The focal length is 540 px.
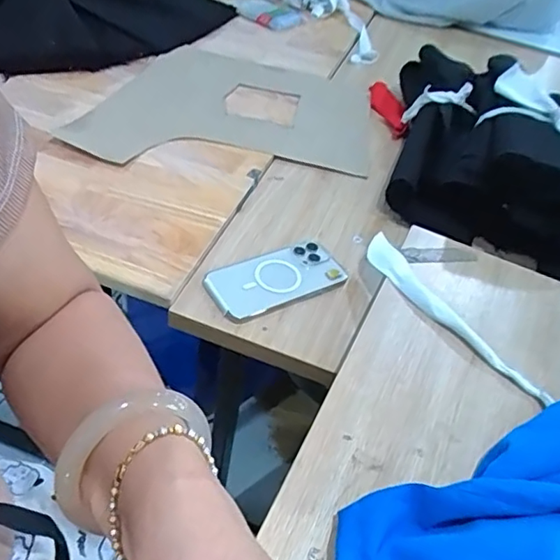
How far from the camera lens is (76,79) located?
0.89m

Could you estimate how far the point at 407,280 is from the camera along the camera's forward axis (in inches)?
23.72

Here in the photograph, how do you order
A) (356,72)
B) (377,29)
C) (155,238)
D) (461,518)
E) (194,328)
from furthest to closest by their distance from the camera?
(377,29) → (356,72) → (155,238) → (194,328) → (461,518)

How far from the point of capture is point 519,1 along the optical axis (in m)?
1.30

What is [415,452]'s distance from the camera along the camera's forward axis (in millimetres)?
459

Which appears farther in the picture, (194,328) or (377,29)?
(377,29)

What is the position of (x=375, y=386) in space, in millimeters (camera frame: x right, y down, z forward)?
(86, 97, 491)

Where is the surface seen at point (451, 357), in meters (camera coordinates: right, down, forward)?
(0.170, 0.077, 0.539)

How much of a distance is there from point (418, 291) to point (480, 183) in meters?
0.18

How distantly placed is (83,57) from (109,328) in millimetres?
764

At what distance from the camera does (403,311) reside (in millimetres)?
576

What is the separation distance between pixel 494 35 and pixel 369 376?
52.23 inches

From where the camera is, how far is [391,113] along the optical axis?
95.3cm

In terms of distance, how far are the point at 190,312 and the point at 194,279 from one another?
0.183 ft

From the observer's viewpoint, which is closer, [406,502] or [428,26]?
[406,502]

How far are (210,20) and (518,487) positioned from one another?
1111mm

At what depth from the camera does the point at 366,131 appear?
96.5cm

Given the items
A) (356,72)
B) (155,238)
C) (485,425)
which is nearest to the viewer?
(485,425)

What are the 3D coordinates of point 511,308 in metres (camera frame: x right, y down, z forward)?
(0.256, 0.032, 0.603)

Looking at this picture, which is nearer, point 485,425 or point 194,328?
point 485,425

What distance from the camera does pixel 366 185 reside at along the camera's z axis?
82.6 centimetres

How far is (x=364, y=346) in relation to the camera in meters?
0.54

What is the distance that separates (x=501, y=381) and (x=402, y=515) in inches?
7.77
